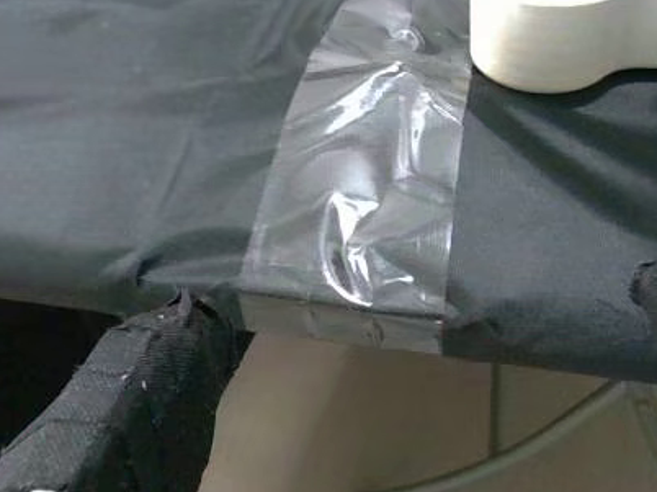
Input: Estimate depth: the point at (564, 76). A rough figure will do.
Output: The camera is 24 cm from the point at (564, 76).
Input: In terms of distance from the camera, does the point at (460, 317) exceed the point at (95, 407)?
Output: yep
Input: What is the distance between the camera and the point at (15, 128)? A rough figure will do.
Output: Somewhere near 27 cm.
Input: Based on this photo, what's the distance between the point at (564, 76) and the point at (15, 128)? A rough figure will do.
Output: Best guess: 21 cm.
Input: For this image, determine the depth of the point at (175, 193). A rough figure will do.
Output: Roughly 23 cm.
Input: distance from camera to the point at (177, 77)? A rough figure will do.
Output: Roughly 29 cm from the viewpoint.
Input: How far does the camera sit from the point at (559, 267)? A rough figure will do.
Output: Somewhere near 19 cm.
